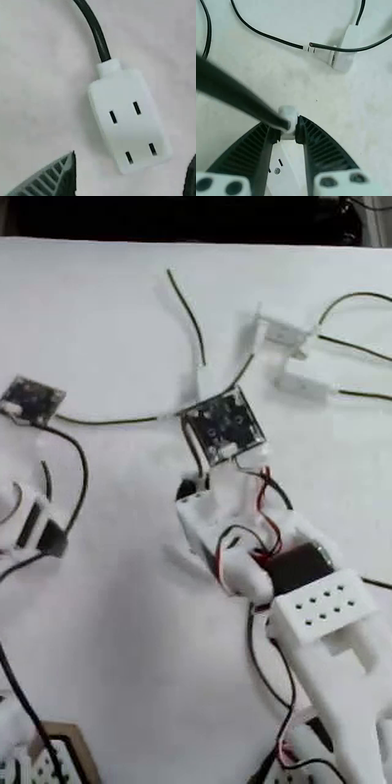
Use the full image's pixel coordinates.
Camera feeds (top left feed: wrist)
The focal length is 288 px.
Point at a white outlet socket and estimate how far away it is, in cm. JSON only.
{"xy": [129, 118], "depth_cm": 13.7}
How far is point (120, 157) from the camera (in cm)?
14.1
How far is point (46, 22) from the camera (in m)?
0.149
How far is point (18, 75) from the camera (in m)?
0.156
